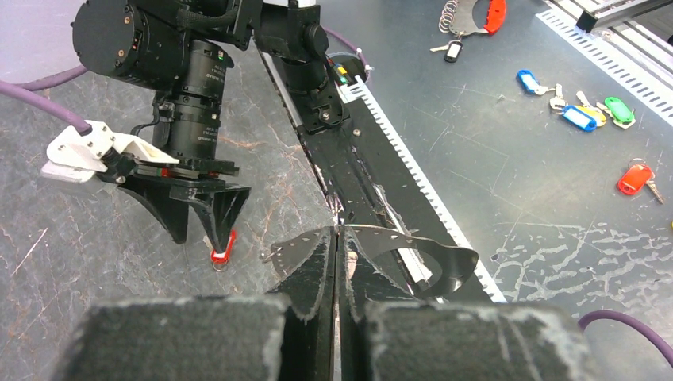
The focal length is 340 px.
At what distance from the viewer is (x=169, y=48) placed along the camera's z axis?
26.5 centimetres

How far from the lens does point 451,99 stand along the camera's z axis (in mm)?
516

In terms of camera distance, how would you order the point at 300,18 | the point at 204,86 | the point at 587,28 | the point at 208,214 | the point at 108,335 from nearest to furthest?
the point at 108,335 → the point at 204,86 → the point at 208,214 → the point at 300,18 → the point at 587,28

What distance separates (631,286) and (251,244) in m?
0.430

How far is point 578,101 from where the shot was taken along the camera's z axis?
0.493 m

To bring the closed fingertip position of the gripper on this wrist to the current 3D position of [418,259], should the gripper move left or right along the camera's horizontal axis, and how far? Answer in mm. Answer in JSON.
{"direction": "right", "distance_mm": 91}

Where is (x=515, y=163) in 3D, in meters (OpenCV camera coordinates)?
(0.230, -0.038, 0.452)

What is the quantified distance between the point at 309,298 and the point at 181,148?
0.267 m

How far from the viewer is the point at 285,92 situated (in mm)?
554

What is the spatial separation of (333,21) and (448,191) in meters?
0.402

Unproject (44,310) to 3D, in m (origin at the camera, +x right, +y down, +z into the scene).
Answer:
(-0.359, 0.144, 0.410)

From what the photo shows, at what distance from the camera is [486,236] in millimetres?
406

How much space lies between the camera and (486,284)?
379mm

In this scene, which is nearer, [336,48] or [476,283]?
[476,283]

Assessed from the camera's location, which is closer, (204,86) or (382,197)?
(204,86)

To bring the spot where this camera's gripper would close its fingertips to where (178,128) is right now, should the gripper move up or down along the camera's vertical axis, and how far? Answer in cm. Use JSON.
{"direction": "up", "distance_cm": 7.3}

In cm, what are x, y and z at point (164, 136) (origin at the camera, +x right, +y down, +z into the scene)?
(-15.6, -4.9, 30.0)

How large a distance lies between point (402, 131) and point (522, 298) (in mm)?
261

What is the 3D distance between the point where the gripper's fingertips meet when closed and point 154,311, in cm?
11.7

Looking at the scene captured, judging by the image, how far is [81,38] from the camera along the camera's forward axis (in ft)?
0.785

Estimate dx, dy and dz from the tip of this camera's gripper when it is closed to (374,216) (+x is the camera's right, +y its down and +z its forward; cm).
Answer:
(4.3, 1.2, 28.4)

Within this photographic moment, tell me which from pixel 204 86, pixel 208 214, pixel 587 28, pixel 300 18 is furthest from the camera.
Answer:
pixel 587 28

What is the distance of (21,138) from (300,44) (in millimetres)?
501

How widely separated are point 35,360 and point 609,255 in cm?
65.5

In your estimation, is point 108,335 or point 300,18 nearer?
point 108,335

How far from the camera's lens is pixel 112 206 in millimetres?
476

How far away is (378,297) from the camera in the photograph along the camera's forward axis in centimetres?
7.9
